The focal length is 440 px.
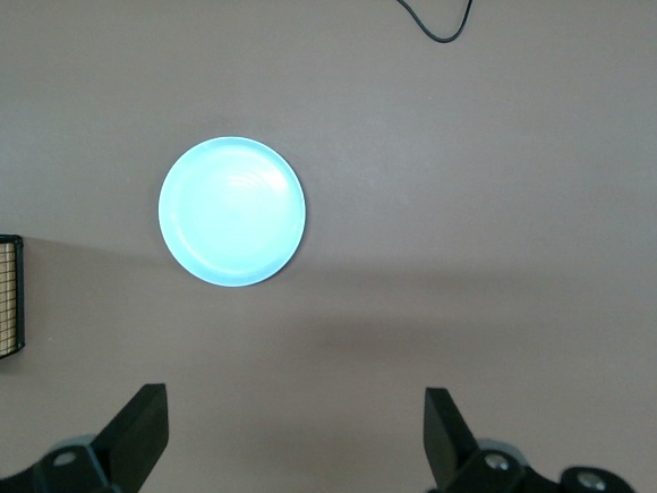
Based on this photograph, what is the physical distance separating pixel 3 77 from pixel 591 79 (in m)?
0.740

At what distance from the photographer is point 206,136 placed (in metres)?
0.554

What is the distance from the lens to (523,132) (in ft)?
1.714

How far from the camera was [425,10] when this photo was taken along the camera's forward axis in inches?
20.42

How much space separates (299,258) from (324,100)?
0.200 m

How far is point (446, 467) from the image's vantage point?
0.121m

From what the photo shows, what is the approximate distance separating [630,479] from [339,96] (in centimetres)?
59.9

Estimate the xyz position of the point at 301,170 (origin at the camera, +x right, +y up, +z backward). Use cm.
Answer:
(-3.3, 9.5, -54.8)

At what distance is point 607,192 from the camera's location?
0.521m

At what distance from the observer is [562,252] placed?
1.742 feet

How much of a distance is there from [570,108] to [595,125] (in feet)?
0.118

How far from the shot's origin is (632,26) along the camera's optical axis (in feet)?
1.649

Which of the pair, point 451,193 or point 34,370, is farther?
point 34,370

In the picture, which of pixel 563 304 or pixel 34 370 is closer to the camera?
pixel 563 304

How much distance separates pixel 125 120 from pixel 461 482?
0.586 meters

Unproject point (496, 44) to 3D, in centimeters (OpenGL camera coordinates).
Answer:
(20.1, 24.1, -51.6)

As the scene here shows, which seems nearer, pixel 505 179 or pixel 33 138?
pixel 505 179

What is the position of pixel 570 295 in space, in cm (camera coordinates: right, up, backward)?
(29.6, -6.0, -53.5)

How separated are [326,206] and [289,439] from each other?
30.8 cm

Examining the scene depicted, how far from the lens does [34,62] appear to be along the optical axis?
561 mm

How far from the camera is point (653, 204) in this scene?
1.700 feet
